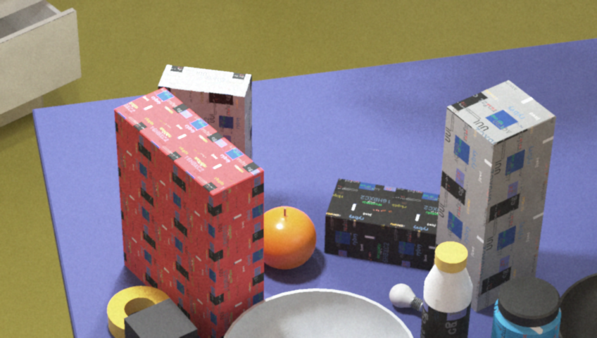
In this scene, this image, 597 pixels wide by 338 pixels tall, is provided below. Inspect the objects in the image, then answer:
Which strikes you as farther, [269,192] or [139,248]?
[269,192]

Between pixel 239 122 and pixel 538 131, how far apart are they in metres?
0.315

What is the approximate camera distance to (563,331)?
1764mm

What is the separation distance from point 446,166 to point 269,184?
0.895 ft

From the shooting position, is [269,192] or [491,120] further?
[269,192]

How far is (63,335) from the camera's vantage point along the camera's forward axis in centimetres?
286.2

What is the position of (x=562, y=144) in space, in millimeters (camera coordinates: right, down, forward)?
(299, -27, 2037)

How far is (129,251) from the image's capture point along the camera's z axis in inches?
72.78

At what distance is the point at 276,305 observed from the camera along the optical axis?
1.765m

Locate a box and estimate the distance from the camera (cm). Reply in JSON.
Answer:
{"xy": [382, 224], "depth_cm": 184.7}

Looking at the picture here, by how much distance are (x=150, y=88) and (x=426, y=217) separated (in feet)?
5.188

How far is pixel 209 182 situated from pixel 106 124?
425mm

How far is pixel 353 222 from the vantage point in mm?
1853

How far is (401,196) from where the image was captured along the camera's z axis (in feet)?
6.173

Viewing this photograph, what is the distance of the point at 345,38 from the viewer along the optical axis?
350.3 centimetres

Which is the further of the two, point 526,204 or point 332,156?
point 332,156

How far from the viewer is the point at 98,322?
1806mm

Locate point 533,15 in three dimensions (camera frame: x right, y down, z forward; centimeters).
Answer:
(46.5, -30.5, 357.3)
